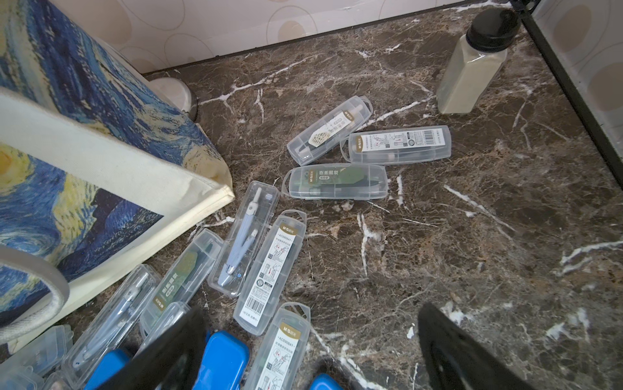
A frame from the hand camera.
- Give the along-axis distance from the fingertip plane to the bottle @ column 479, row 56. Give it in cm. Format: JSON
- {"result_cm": 20.3}
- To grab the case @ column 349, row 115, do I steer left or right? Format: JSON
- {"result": "right"}
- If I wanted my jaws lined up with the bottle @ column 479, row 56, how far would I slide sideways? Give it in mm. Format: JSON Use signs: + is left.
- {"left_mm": -175}
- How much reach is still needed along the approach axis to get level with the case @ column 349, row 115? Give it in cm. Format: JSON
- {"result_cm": 26.3}
